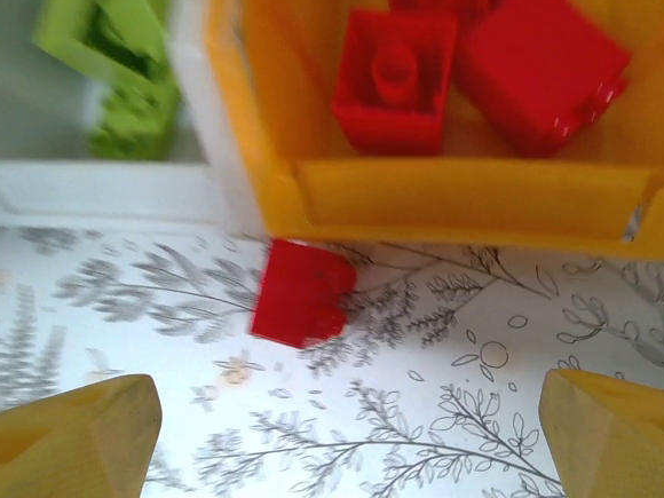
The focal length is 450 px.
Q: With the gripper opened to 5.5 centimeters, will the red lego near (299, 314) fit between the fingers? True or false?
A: True
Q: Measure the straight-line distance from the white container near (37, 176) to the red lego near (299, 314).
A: About 104 millimeters apart.
